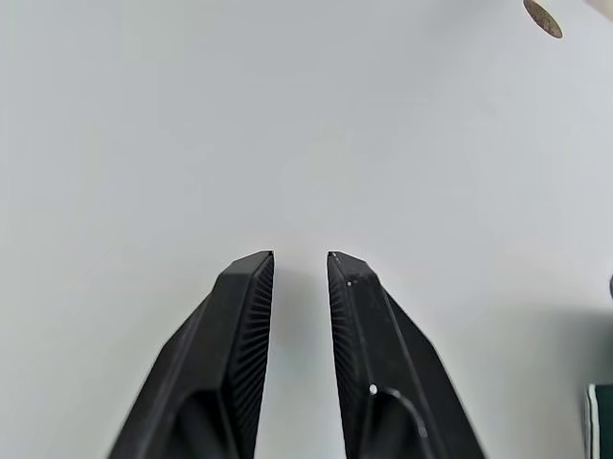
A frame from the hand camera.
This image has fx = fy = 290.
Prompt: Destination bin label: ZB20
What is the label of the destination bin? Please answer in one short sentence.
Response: The destination bin label is ZB20.

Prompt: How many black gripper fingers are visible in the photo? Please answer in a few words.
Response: Two gripper fingers.

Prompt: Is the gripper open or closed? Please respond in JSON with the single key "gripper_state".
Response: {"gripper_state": "open"}

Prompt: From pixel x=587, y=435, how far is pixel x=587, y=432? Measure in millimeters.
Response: 1 mm

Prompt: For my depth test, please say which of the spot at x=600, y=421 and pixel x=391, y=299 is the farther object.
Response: the spot at x=600, y=421

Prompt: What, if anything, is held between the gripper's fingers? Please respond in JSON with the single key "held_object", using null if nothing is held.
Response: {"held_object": null}

